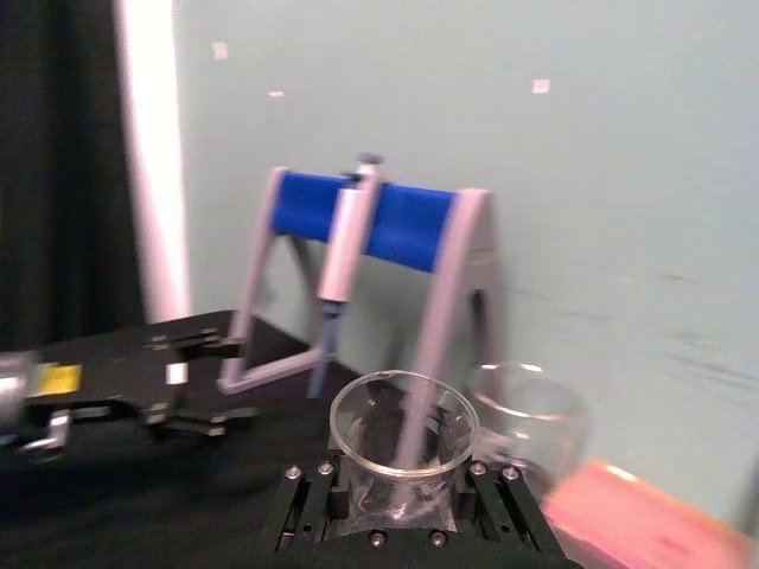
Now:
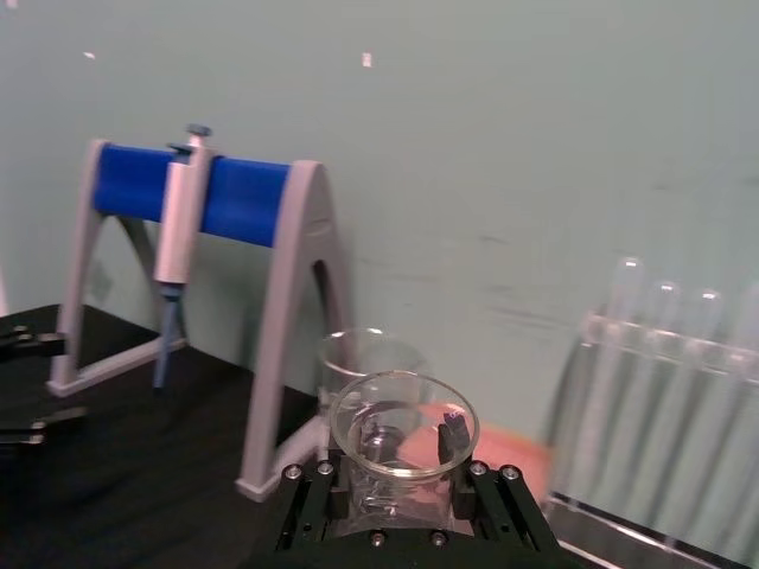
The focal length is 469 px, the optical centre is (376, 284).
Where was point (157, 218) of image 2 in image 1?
[325, 240]
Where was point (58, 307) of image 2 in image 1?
[232, 314]
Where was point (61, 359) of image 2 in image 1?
[234, 361]
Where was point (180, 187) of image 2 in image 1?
[350, 212]
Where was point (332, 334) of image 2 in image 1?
[483, 366]
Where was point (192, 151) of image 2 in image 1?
[362, 177]
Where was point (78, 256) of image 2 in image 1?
[255, 270]
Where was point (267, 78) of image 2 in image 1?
[435, 108]
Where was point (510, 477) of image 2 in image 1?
on the gripper
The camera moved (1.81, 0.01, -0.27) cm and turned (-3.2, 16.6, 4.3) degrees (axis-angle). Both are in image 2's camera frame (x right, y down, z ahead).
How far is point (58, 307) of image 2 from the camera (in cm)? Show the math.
Same point in image 1: (232, 314)
Lens distortion: small
Without the rotation = (232, 314) rotated by (3.2, -16.6, -4.3) degrees = (67, 308)
Parallax in x = 67 - 58 = 9 px, too small to triangulate
Estimated depth: about 73.3 cm
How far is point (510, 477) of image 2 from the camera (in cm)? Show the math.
Same point in image 1: it moves with the camera, so can't triangulate
Estimated depth: about 13.9 cm
